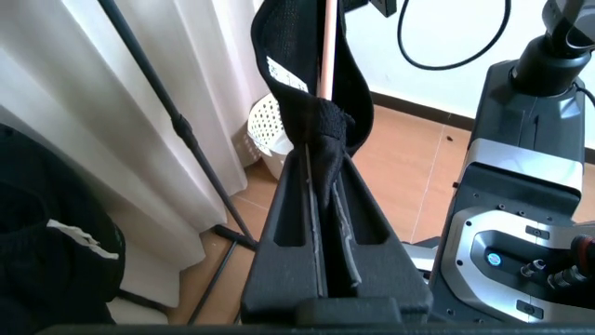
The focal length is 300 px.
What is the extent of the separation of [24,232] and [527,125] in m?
0.728

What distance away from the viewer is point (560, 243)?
38.8 centimetres

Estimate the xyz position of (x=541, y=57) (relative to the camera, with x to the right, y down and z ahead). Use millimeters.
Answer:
(392, -176, 478)

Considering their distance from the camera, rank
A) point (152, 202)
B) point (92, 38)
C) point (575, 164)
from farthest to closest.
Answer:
point (152, 202)
point (92, 38)
point (575, 164)

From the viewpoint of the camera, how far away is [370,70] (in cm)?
156.6

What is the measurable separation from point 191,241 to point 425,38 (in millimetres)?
1291

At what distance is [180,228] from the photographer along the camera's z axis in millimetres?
1105

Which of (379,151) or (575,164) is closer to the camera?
(575,164)

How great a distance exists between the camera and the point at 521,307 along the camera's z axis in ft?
1.185

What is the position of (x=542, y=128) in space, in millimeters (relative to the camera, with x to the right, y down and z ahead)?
(398, -63, 483)

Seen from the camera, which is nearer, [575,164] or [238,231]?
[575,164]

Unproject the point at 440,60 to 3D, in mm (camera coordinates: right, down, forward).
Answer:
(645, -480, 1341)

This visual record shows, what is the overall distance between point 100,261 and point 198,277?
79.3cm

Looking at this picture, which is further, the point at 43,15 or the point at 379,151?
the point at 379,151

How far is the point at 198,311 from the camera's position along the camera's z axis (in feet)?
3.876

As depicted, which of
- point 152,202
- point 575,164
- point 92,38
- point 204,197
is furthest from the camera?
point 204,197

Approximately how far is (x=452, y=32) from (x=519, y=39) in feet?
0.770

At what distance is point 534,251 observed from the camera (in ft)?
1.306

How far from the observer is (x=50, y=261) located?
41.2 cm

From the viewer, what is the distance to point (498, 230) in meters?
0.414

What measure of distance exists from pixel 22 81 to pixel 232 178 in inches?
32.83

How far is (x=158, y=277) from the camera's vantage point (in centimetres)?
106.6

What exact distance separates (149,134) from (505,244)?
0.806m
